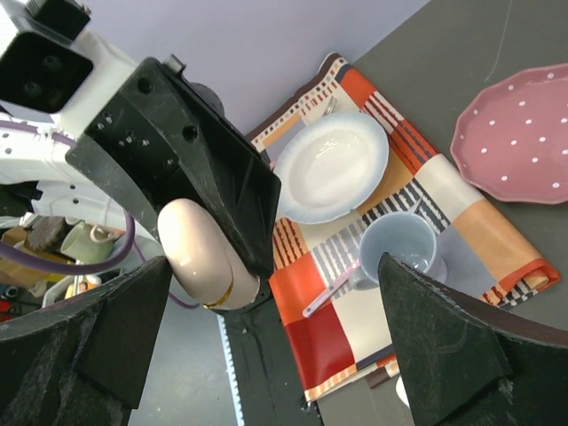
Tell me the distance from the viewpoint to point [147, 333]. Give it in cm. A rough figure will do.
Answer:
12
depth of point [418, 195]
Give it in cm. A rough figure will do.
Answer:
48
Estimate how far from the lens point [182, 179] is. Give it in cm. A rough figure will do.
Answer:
21
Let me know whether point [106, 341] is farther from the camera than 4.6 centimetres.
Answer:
yes
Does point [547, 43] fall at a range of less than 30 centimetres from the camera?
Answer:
no
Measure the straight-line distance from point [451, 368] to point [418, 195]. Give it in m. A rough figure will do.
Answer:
0.43
